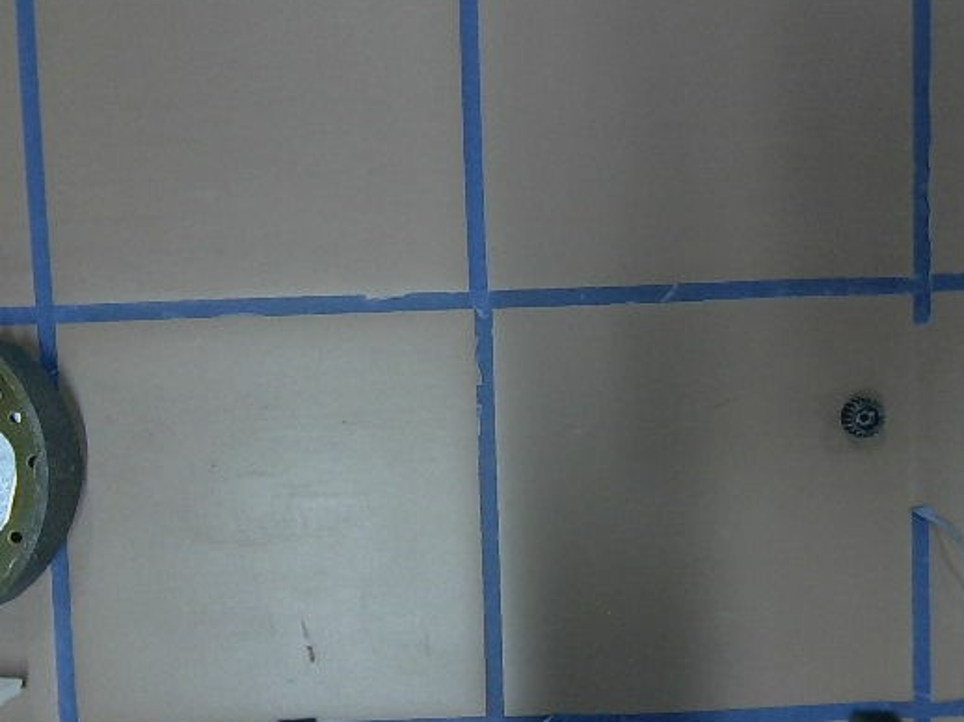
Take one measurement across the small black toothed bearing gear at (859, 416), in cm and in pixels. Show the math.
True size ≈ 2.4 cm
Edge pixels: (841, 410), (883, 424)
Apparent size = sqrt((883 - 841)^2 + (424 - 410)^2) = 44 px
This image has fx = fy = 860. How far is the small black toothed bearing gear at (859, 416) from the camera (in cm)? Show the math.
Distance = focal length * true size / apparent size = 860 * 2.4 / 44 = 46.9 cm
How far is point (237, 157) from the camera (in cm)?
47.0
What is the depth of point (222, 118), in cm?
46.8
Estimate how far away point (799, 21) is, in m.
0.466
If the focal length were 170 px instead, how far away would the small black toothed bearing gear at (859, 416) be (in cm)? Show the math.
Distance = focal length * true size / apparent size = 170 * 2.4 / 44 = 9.3 cm
